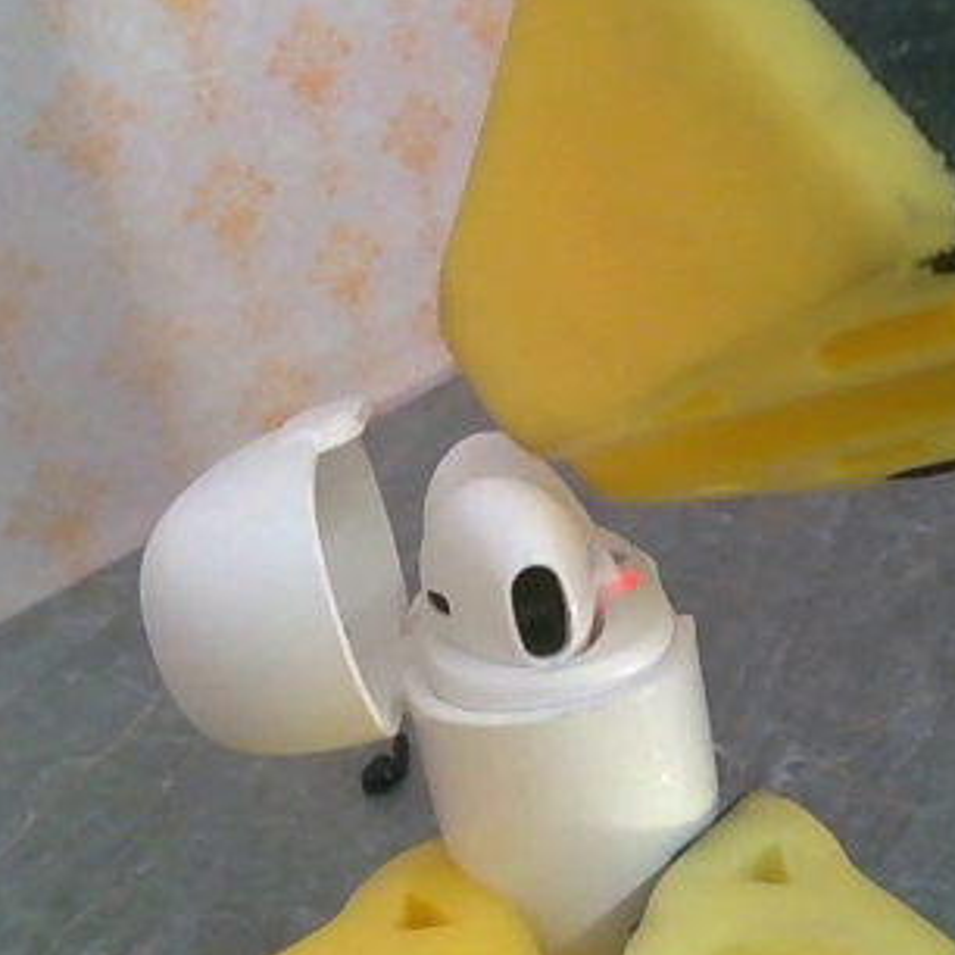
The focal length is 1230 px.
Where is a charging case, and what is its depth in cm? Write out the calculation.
Pixel: (557, 769)
Endpoints: (209, 471), (684, 841)
Apparent size = sqrt((684 - 209)^2 + (841 - 471)^2) = 602 px
True size ≈ 4.0 cm
Depth = focal length * true size / apparent size = 1230 * 4.0 / 602 = 8.2 cm
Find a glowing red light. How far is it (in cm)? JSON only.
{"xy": [628, 578], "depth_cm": 8.2}
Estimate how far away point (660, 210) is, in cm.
7.0
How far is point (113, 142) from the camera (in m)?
0.618
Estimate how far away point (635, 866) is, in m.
0.079
